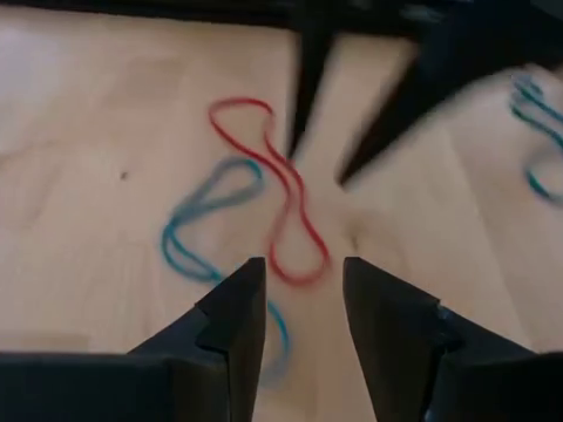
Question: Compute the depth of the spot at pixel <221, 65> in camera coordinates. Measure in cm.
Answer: 28.3cm.

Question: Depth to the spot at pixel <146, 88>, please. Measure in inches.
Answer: 10.2in.

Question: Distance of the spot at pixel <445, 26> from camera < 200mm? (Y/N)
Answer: Y.

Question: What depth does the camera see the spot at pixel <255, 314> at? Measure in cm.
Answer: 8.0cm.

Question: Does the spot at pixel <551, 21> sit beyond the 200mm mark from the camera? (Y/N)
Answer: N.

